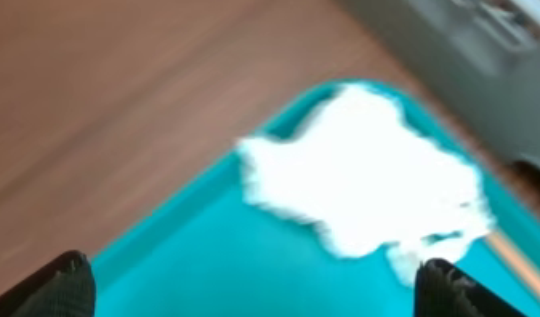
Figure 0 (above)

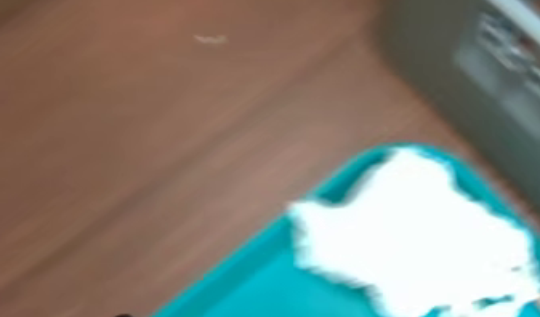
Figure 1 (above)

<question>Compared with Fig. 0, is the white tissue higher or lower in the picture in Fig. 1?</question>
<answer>lower</answer>
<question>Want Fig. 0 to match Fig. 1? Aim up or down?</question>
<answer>up</answer>
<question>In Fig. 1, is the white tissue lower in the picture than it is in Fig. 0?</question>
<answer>yes</answer>
